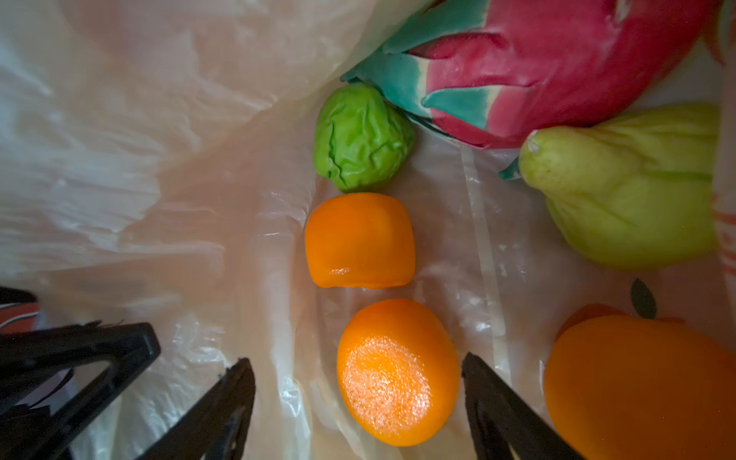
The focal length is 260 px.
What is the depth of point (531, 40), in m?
0.107
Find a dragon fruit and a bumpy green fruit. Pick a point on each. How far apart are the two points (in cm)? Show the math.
Dragon fruit: at (489, 69), depth ≈ 11.7 cm
Bumpy green fruit: at (622, 176), depth ≈ 10.1 cm
Difference across the image ≈ 6.6 cm
Depth difference = 11.7 - 10.1 = 1.6 cm
Total distance = √(difference across the image² + depth difference²) = √(6.6² + 1.6²) = 6.8 cm
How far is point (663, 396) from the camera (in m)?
0.096
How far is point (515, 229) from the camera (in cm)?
17.0
